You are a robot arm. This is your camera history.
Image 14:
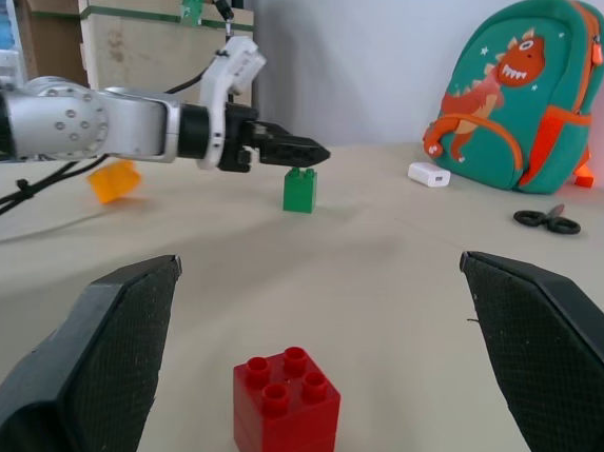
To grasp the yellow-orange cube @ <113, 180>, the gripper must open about 4.8 centimetres.
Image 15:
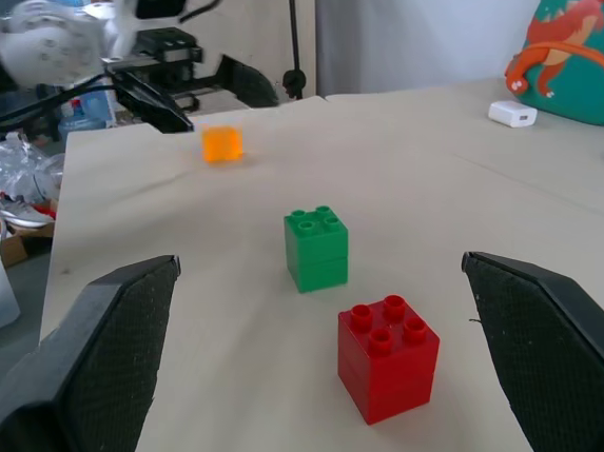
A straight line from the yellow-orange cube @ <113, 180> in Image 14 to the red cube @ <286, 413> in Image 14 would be 35.6 centimetres long.
